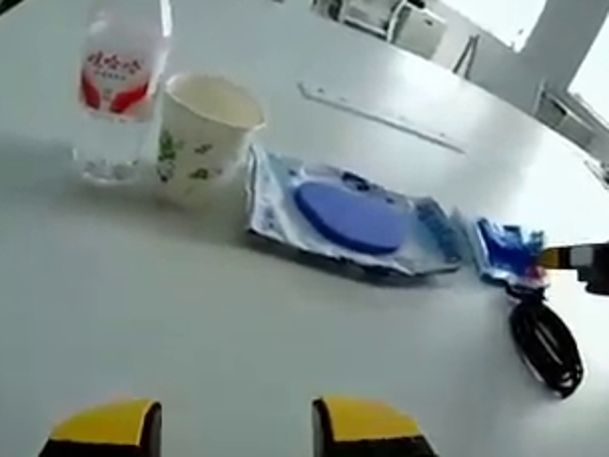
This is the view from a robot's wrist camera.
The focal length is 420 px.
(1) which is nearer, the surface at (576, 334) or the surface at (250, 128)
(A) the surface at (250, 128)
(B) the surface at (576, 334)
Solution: A
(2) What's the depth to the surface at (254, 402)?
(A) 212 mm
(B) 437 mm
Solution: A
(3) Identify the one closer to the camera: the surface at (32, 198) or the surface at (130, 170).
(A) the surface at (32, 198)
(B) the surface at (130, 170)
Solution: A
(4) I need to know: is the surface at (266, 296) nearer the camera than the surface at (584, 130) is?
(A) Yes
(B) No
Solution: A
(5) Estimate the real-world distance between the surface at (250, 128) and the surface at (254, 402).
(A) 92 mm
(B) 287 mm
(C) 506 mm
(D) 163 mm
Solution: D
